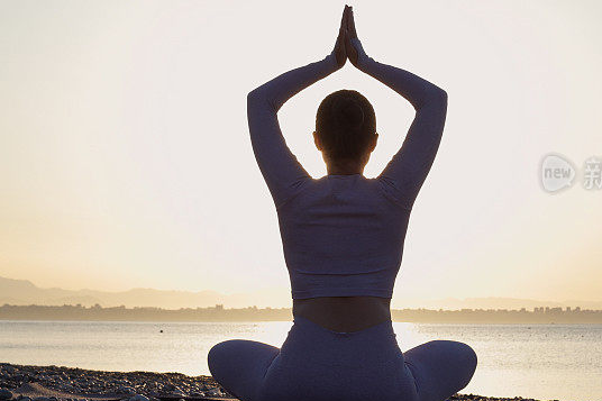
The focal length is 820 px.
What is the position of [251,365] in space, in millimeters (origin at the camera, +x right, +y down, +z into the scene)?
(-324, 1076, 5409)

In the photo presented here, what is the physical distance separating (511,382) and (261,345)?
2320 cm

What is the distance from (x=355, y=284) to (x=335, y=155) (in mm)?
763

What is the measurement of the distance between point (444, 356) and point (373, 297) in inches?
33.0

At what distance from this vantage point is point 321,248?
481 cm

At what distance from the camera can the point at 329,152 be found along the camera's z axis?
478 centimetres

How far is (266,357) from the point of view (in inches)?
211

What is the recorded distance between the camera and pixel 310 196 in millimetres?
4763

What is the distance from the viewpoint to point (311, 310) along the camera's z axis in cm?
489

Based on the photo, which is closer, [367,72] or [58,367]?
[367,72]

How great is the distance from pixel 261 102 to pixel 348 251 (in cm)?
105

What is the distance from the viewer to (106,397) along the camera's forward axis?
6779 millimetres

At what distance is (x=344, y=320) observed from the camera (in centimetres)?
484

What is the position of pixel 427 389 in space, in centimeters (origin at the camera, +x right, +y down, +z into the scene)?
(80, 120, 521)

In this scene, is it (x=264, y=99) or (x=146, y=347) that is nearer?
(x=264, y=99)

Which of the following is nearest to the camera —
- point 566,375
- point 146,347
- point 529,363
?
point 566,375

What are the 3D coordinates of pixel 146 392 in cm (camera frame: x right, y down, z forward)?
(-146, 183, 795)

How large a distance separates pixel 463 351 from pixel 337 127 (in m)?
1.80

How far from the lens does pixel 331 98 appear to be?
4757mm

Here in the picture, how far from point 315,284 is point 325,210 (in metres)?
0.46

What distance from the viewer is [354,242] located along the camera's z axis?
4771 mm

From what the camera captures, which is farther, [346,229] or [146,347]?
[146,347]

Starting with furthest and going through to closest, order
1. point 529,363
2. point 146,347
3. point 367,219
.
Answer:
point 146,347
point 529,363
point 367,219
